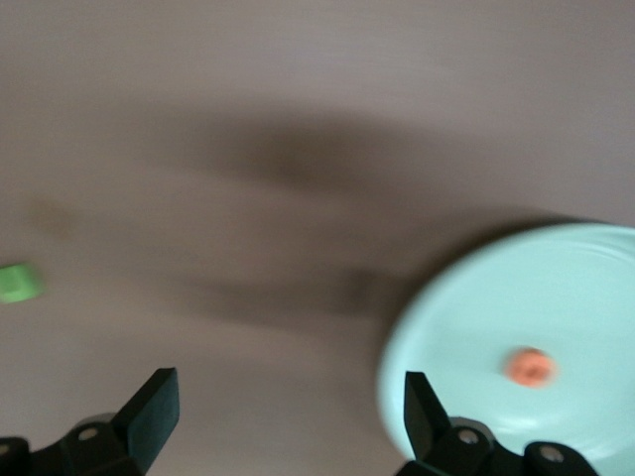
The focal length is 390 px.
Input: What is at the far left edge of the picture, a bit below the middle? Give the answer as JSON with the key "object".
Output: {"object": "small bright green object"}
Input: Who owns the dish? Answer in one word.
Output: Unknown
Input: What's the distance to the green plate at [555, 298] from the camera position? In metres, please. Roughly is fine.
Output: 0.22
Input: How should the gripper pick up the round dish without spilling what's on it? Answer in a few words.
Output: Grip the rim and keep it level.
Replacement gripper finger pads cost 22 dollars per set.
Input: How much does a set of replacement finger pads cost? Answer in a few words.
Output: 22 dollars per set
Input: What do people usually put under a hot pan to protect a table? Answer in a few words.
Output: A trivet or heatproof mat
